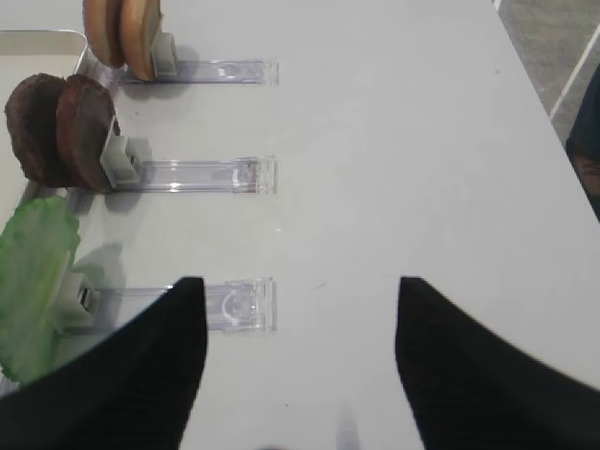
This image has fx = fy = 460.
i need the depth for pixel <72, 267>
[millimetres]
292 millimetres
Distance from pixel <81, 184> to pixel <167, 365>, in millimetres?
276 millimetres
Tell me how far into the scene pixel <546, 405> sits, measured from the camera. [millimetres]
65 millimetres
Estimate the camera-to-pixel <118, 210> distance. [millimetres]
362 millimetres
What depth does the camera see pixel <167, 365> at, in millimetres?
91 millimetres
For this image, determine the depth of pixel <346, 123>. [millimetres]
440 millimetres
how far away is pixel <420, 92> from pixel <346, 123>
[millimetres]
95 millimetres
